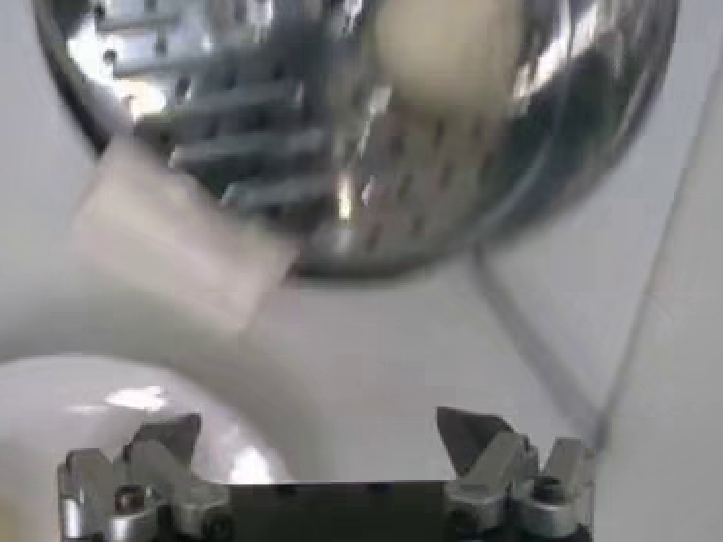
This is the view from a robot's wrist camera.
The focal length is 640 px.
camera distance: the baozi located at x=445, y=26 less than the spot at pixel x=112, y=355? True or false? True
Guess how far the spot at pixel x=308, y=318 is from the lens. Report lengths in centimetres. Tell me briefly. Approximately 46.9 cm.
Estimate the distance between the camera and the spot at pixel x=250, y=98. Report lengths in centimetres. Answer in a sentence. The camera is 32.1 cm from the spot at pixel x=250, y=98.
How far off is the spot at pixel x=470, y=373 from whoever took this picture? Report lengths in centimetres. Tell me briefly. Somewhere near 50.6 cm.
Distance of the spot at pixel x=143, y=193 from the lens? Report lengths in centimetres. Answer in a sentence. The spot at pixel x=143, y=193 sits about 25.0 cm away.
Find the distance between the spot at pixel x=322, y=77 and the camera. Report lengths in centimetres. Tell me briefly. About 33.3 cm.
Work out how far the spot at pixel x=6, y=24 is from the camera's viewpoint. Report lengths in centimetres. Tell me briefly. Maybe 42.4 cm.
How much distance lies between the baozi located at x=445, y=26 and the spot at pixel x=470, y=373, point to point? Report lengths in centimetres. Answer in a sentence. The distance is about 27.8 cm.
